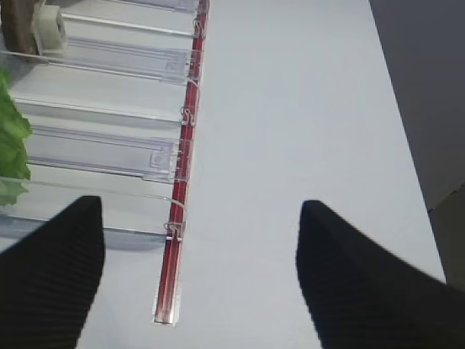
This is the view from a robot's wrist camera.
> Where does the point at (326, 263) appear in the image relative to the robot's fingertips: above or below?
Below.
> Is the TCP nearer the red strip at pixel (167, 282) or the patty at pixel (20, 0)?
The red strip.
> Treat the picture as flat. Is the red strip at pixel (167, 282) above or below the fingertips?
Below.
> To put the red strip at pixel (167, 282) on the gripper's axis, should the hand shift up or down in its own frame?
Down.
